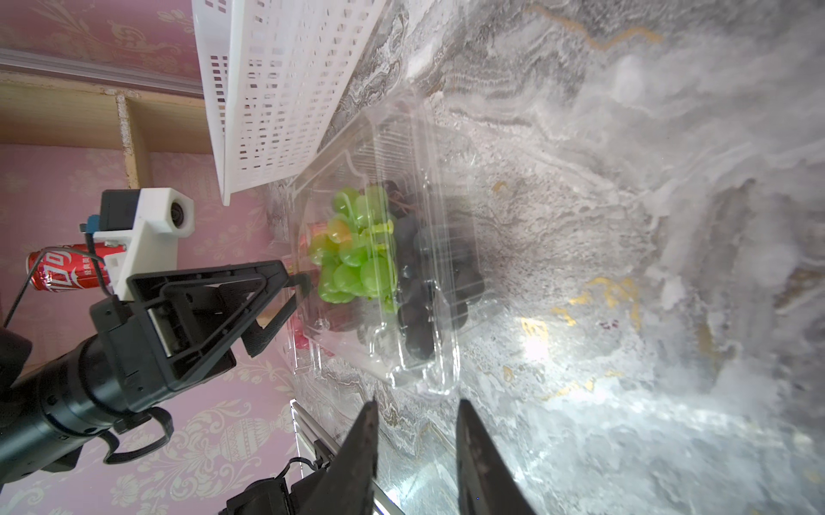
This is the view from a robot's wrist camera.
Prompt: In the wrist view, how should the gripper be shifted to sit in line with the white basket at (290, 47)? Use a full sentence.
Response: The planar move that aligns the end effector with the white basket at (290, 47) is 86 mm to the left and 117 mm up.

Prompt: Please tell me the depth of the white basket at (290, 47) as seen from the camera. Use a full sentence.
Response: The white basket at (290, 47) is at a depth of 199 mm.

